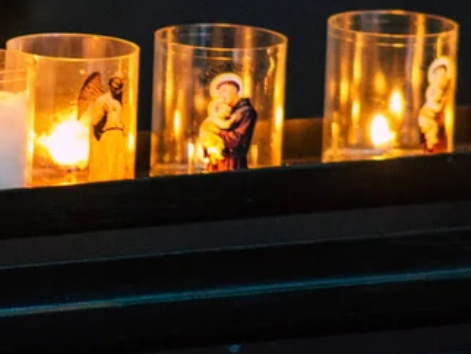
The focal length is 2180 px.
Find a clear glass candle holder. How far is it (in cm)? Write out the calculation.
Pixel: (82, 107)
Edge pixels: (76, 34), (88, 182)
Size in pixels = sqrt((88 - 76)^2 + (182 - 34)^2) = 148 px
Real size ≈ 6.4 cm
Depth = focal length * real size / size in pixels = 2180 * 6.4 / 148 = 94.3 cm
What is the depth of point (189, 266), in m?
0.811
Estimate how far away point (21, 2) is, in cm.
117.9
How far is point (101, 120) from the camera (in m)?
0.940
